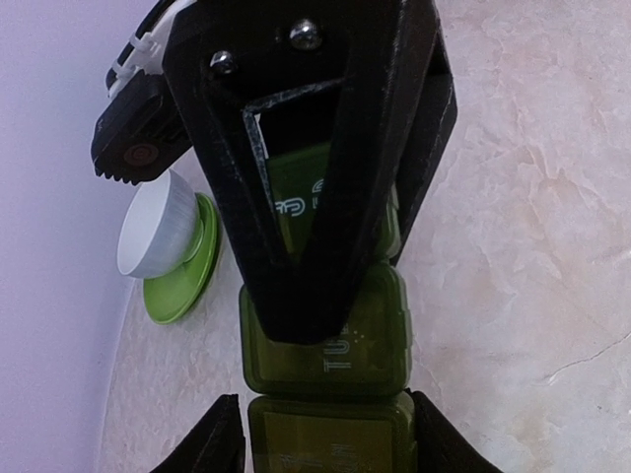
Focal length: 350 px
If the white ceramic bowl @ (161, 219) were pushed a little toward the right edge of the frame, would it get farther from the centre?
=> no
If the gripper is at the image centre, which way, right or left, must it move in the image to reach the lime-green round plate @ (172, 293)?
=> left
